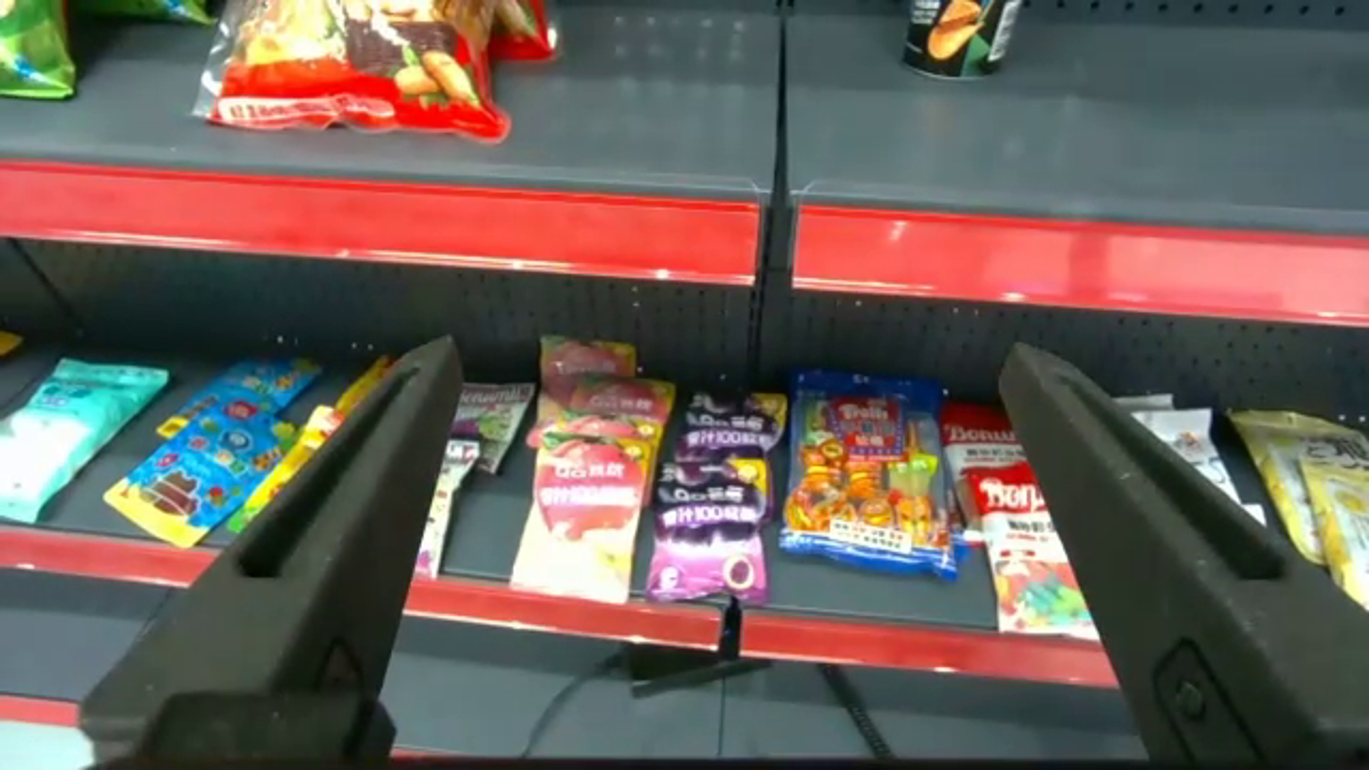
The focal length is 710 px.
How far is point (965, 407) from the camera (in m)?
0.78
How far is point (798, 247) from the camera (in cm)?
34.7
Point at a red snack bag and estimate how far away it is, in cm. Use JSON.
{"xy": [373, 65], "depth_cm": 39.2}
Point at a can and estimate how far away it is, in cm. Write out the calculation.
Pixel: (963, 50)
Opposite edges: (908, 39), (1008, 39)
Apparent size = 1008 − 908 = 100 px
Actual size ≈ 6.1 cm
Depth = focal length × actual size ÷ apparent size = 710 × 6.1 ÷ 100 = 43.3 cm
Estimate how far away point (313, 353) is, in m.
0.89
